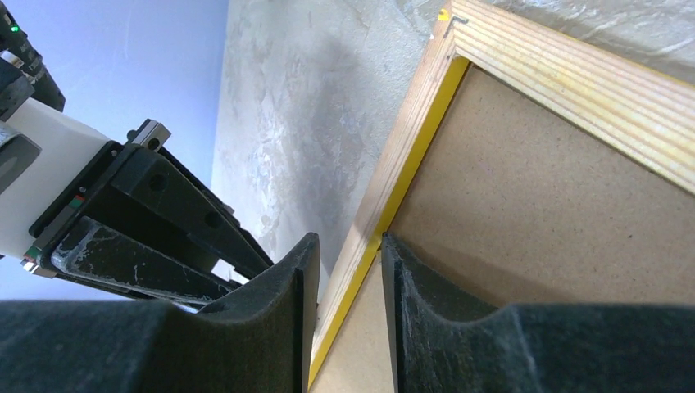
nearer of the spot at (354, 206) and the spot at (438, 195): the spot at (438, 195)
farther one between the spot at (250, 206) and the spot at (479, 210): the spot at (250, 206)
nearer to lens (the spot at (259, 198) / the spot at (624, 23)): the spot at (624, 23)
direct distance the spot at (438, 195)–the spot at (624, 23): 2.7 in
